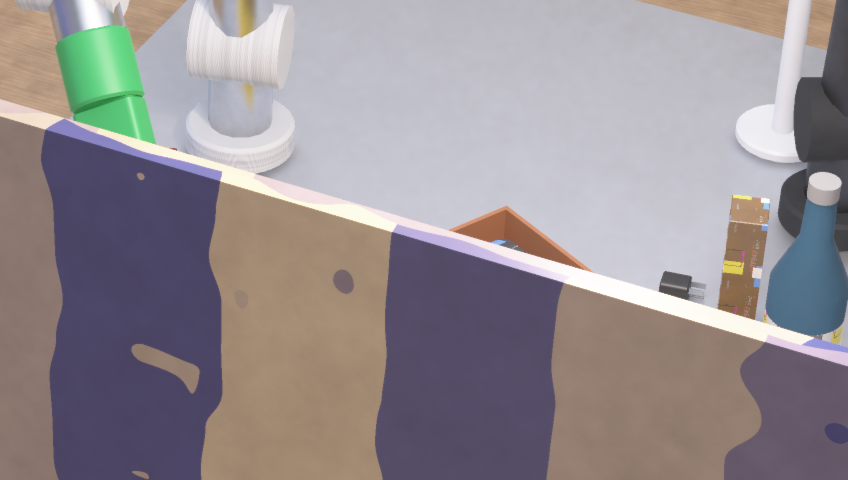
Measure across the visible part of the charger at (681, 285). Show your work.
True span ≈ 4.4 cm
Opposite edges: (661, 280), (703, 292)
Span in the image = √((703 − 661)² + (292 − 280)²) = 44 px
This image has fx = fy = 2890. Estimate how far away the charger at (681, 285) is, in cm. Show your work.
Depth = focal length × true span ÷ span in the image = 2890 × 4.4 ÷ 44 = 289.0 cm
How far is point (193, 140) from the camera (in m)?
3.162
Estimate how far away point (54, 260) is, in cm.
223.8
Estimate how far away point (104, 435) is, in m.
2.321
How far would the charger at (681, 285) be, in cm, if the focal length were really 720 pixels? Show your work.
Depth = focal length × true span ÷ span in the image = 720 × 4.4 ÷ 44 = 72.0 cm
